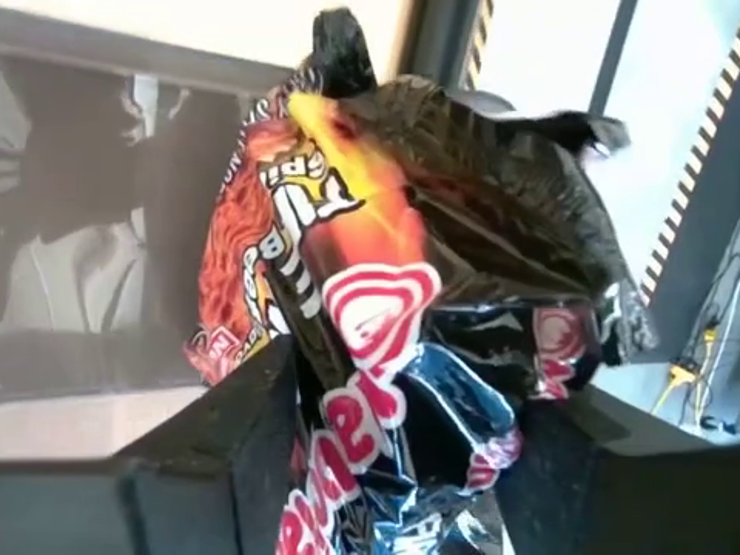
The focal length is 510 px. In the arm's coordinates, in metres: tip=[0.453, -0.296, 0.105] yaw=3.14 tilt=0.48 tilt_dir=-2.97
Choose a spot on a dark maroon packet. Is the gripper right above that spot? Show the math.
Dark maroon packet: at (415, 293)
Where the gripper would land: (225, 256)
Error right in the image ~ -0.008 m, ignoring height (the point only appears right of the landing spot because of the viewpoint)
Error up in the image ~ 0.023 m, ignoring height (the point only appears below the landing spot because of the viewpoint)
Image right, in the arm's axes = (cos(yaw), sin(yaw)) = (cos(3.14), sin(3.14)) = (-1.000, 0.002)
Image up, in the arm's axes = (-sin(yaw), cos(yaw)) = (-0.002, -1.000)
Move = error right * image right + error up * image up = -0.008 * (-1.000, 0.002) + 0.023 * (-0.002, -1.000) = (0.008, -0.023) m
Goal = tip + move = (0.453, -0.296) + (0.008, -0.023) = (0.461, -0.319) m
Distance to move = sqrt(0.008**2 + (-0.023)**2) = 0.024 m
Lined up (within 0.02 m)? 0.024 >= 0.02, so no
